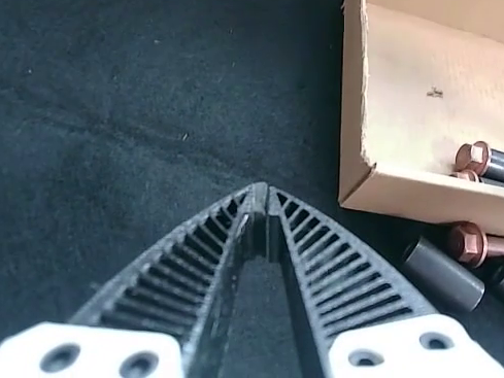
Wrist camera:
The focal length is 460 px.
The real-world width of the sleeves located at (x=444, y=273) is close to 2.2 centimeters.
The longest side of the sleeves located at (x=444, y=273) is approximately 4.8 centimeters.
